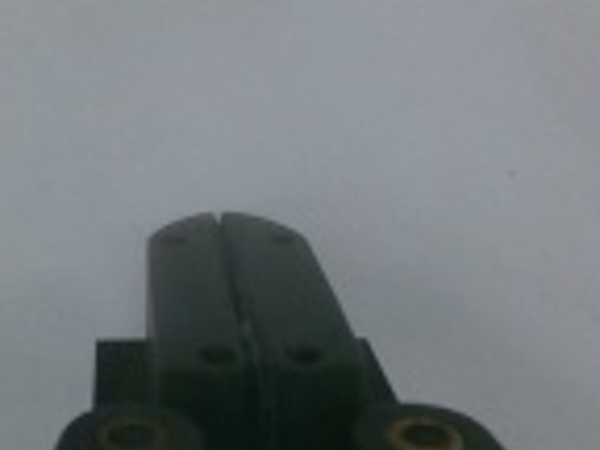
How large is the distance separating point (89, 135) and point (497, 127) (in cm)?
5.4

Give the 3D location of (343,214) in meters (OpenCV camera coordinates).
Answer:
(0.005, -0.001, 0.110)

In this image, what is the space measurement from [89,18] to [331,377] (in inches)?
2.91

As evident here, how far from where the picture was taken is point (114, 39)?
0.417ft

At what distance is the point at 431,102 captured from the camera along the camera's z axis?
0.13 metres

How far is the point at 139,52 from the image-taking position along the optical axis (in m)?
0.13

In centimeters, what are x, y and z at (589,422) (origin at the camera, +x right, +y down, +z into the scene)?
(3.0, 2.1, 10.3)

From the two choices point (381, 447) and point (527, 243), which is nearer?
point (381, 447)

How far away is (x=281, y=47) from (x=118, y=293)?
0.157ft

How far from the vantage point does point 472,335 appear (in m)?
0.11

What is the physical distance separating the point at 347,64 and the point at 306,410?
0.208 ft

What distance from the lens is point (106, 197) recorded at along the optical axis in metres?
0.10

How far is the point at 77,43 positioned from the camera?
12.6 centimetres

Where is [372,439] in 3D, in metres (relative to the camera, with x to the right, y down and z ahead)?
(0.005, 0.016, 0.071)

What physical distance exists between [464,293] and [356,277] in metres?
0.02

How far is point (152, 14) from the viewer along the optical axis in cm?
12.8

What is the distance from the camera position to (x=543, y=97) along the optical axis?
127 mm

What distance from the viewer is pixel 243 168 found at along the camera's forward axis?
0.10m

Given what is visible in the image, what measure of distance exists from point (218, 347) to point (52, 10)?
2.77 inches
